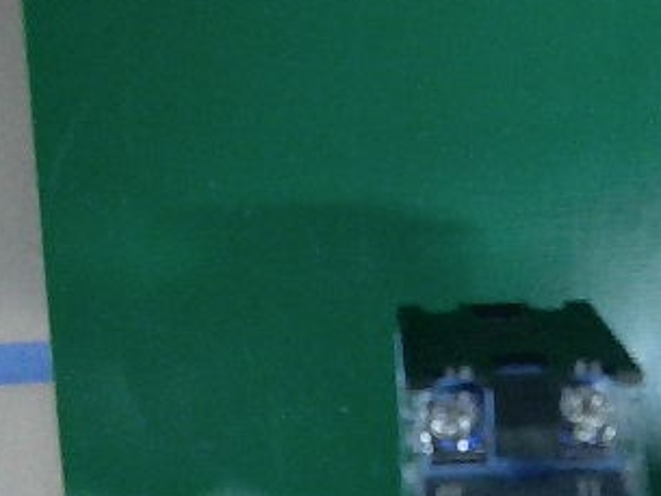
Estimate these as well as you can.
The surface at (555, 295) is how far from the surface at (469, 271)?
1.6 centimeters

What is the Euclidean distance between the surface at (159, 187) and the surface at (271, 83)?
2.5 centimeters

So how far is the surface at (534, 256) from the surface at (245, 256)?
4.9 centimeters

what depth is the surface at (534, 256) at
17.1 centimeters

How far away from the viewer does the surface at (469, 271) sit?
17.1 centimeters

Depth to the surface at (555, 295), please.
17.2 centimeters

What's the distance from my viewpoint to the surface at (245, 256)?
17.2 centimeters

depth of the surface at (538, 44)
16.6 centimeters

